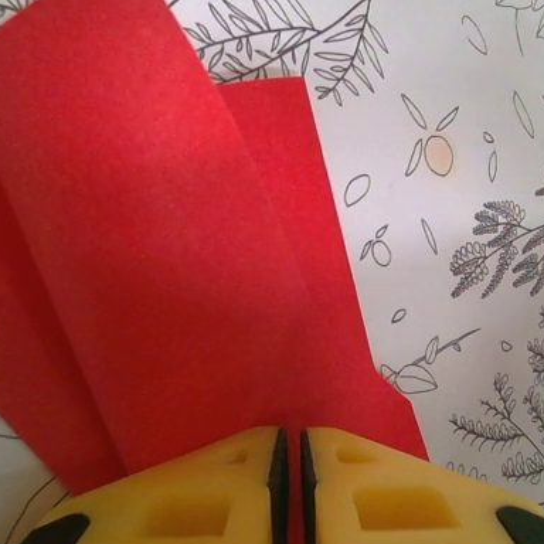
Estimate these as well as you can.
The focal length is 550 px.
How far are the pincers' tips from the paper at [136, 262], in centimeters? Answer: approx. 4.2cm
